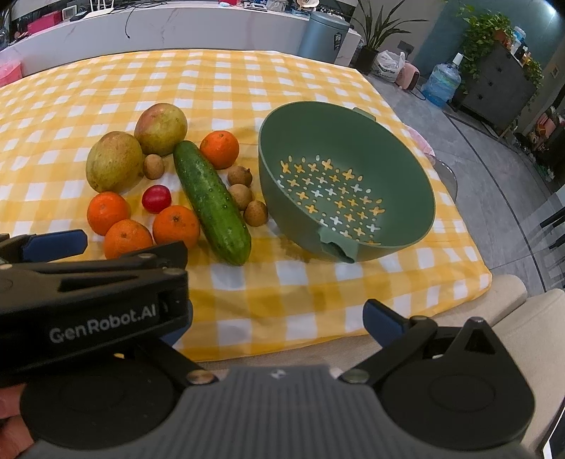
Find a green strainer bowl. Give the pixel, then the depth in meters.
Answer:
[283, 148], 0.311 meters

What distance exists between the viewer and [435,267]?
1.015 ft

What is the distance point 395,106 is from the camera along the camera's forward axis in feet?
4.994

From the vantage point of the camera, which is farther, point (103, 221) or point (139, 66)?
point (139, 66)

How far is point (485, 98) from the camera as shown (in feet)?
5.959

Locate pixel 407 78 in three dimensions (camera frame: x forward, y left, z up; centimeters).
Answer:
(167.7, -104.0, 128.5)

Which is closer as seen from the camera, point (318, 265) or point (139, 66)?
point (318, 265)

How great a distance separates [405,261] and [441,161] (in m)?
0.609

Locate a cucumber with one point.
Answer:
(212, 203)

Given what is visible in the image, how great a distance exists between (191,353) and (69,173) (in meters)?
0.265

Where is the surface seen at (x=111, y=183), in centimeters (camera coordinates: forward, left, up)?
(22.7, 17.1, 5.5)

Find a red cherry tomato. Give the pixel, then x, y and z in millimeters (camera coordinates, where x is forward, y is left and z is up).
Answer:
(156, 199), at (251, 126, 39)

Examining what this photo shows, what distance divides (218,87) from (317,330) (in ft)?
1.355

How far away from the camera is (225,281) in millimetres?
243

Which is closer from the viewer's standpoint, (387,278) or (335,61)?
(387,278)

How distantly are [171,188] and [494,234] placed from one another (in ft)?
5.208

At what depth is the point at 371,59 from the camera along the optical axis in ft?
5.306

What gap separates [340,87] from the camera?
50.9 centimetres

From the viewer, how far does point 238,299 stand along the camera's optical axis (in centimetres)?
23.8

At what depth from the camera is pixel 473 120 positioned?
2117 millimetres
